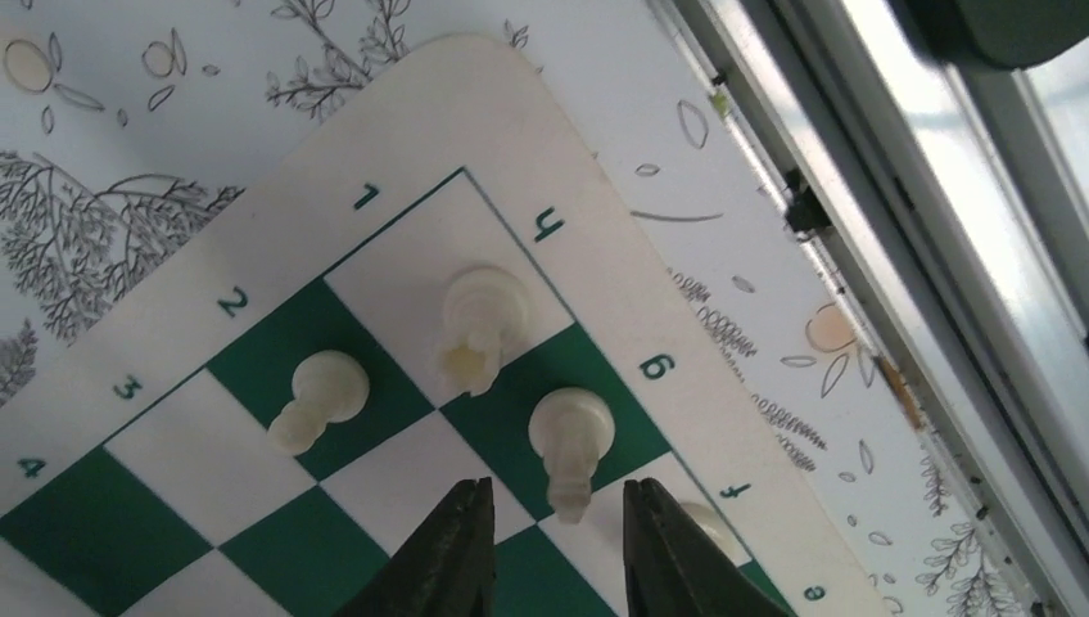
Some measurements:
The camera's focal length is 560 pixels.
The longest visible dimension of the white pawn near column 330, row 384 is 2.2 cm.
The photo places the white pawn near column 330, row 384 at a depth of 11.5 cm.
